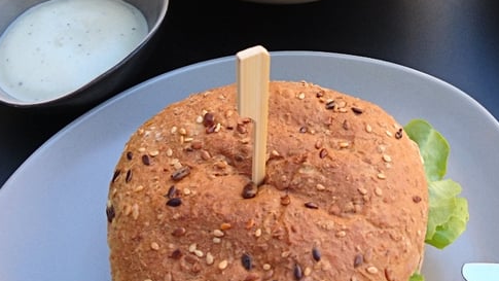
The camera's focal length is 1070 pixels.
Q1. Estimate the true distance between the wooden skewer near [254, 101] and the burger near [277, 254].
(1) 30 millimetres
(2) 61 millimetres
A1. (2)

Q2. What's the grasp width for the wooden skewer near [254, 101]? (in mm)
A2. 10 millimetres

